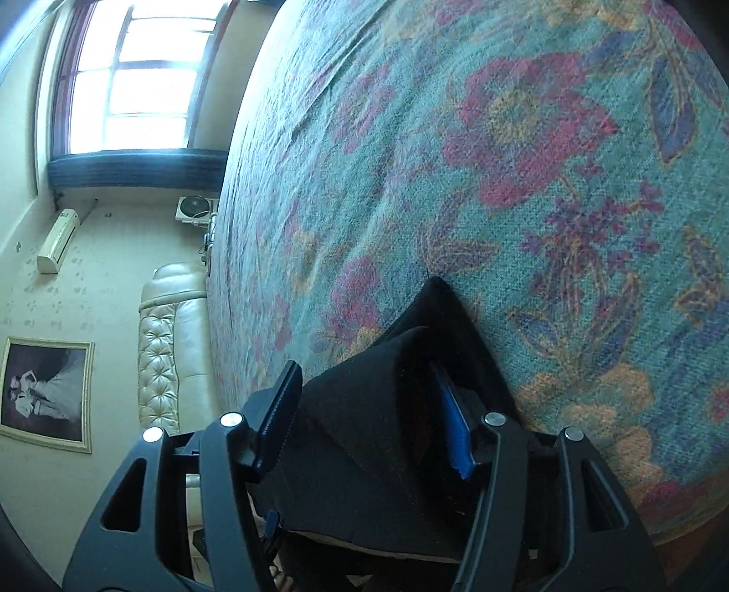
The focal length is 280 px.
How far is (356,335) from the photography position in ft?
0.642

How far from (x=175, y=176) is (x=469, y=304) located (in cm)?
337.3

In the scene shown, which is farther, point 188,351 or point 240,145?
point 188,351

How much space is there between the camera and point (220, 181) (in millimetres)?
2654

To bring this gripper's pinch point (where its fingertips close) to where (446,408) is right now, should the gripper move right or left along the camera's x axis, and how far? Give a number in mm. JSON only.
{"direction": "right", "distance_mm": 26}

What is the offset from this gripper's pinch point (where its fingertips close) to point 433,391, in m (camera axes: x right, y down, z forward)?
(0.025, -0.001, -0.032)

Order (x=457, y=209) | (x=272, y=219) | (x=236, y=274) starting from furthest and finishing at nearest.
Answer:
(x=236, y=274)
(x=272, y=219)
(x=457, y=209)

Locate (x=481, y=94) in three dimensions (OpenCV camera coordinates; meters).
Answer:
(0.058, -0.101, 0.103)

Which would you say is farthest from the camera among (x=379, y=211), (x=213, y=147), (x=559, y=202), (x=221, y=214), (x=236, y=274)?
(x=213, y=147)

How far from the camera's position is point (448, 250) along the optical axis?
12.8 centimetres

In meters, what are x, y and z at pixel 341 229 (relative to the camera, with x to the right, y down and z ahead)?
(-0.018, -0.052, 0.212)

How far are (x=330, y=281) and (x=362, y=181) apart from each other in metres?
0.085

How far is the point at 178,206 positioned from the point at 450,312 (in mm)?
3200

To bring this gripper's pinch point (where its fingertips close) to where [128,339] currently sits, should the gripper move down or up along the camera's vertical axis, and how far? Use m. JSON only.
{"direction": "down", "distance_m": 0.305}

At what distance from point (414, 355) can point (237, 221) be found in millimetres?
737

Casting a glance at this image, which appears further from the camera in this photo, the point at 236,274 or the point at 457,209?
the point at 236,274

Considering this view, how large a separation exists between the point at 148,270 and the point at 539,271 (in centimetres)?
289.7

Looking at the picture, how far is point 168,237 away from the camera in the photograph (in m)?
2.389

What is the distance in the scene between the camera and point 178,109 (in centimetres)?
203.3

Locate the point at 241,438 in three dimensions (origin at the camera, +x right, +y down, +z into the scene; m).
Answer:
(-0.035, 0.041, 0.066)

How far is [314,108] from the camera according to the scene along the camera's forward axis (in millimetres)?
272

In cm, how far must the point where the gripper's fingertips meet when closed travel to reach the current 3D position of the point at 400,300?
4.7

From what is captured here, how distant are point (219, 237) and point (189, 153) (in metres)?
2.074

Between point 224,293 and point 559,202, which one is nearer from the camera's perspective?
point 559,202

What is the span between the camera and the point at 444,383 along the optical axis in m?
0.092

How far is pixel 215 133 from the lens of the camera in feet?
7.797

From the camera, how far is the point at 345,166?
8.23 inches
